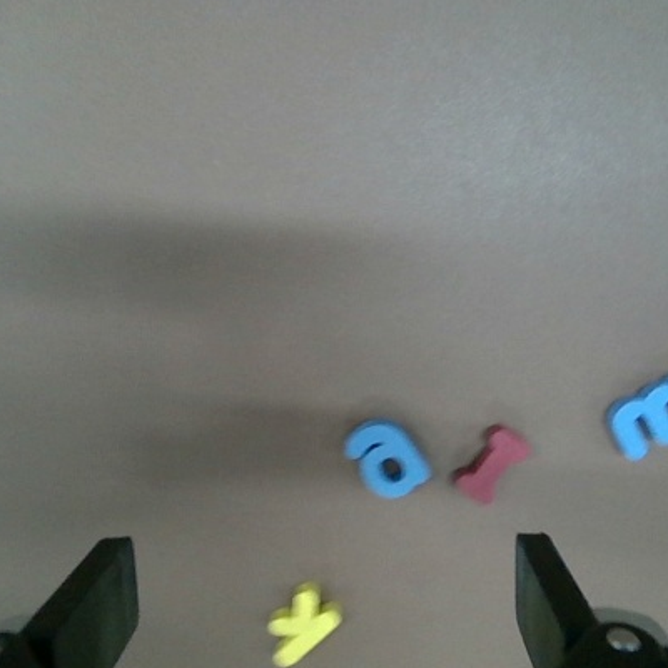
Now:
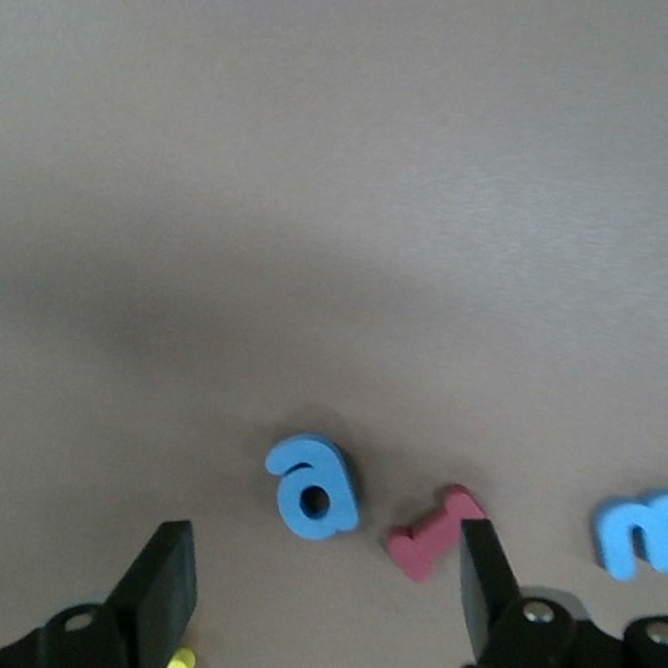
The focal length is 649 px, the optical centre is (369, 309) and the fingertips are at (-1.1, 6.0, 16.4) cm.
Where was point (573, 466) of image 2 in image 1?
[580, 384]
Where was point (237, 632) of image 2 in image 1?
[364, 581]
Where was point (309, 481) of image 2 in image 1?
[383, 456]
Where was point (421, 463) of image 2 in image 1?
[464, 415]
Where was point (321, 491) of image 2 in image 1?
[394, 460]
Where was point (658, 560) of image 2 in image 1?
[661, 436]
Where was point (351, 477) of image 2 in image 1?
[415, 442]
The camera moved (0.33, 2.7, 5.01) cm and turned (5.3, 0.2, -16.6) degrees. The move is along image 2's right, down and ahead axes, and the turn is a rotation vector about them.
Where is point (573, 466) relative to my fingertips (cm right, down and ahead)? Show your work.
In image 1: (580, 384)
Lens distortion: small
Without the rotation = (580, 384) rotated by (-5.3, -0.2, 16.6) degrees = (542, 503)
Shift in y = 503 − 466 = 37 px
Pixels from centre = 503 − 309 = 194 px
Depth = (focal length × move down − pixels from centre × move ahead) / shift = (649 × 2.7 − 194 × 5.01) / 37 = (1752.3 − 971.94) / 37 = 780.36 / 37 = 21.1 cm
Right of the camera = (x − centre x) × depth / focal length = (573 − 369) × 21.1 / 649 = 6.6 cm
Down from the camera = (y − centre y) × depth / focal length = (466 − 309) × 21.1 / 649 = 5.1 cm
From the fingertips = (right, down, depth) − fingertips = (6.6, 5.1, 21.1) − (-1.1, 6.0, 16.4) = (7.7, -0.9, 4.7) cm
Would the fingertips close on that exact spot? no
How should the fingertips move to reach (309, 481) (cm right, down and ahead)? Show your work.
In image 1: (383, 456)
Lens distortion: small
Without the rotation = (383, 456) rotated by (-5.3, -0.2, 16.6) degrees = (329, 517)
Shift in y = 517 − 481 = 36 px
Pixels from centre = 517 − 309 = 208 px
Depth = (focal length × move down − pixels from centre × move ahead) / shift = (649 × 2.7 − 208 × 5.01) / 36 = (1752.3 − 1042.08) / 36 = 710.22 / 36 = 19.7 cm
Right of the camera = (x − centre x) × depth / focal length = (309 − 369) × 19.7 / 649 = -1.8 cm
Down from the camera = (y − centre y) × depth / focal length = (481 − 309) × 19.7 / 649 = 5.2 cm
From the fingertips = (right, down, depth) − fingertips = (-1.8, 5.2, 19.7) − (-1.1, 6.0, 16.4) = (-0.7, -0.8, 3.3) cm
Would the fingertips close on that exact spot? no
